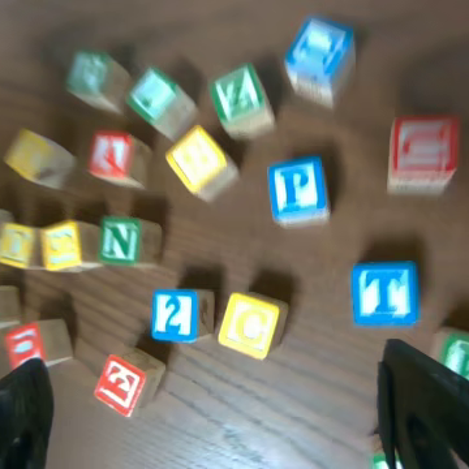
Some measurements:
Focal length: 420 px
Estimate the blue-edged block near 384,280's real width, not how big it looks in the image. 0.031 meters
what is distance of the blue-edged block near 384,280 to the camera 0.215 meters
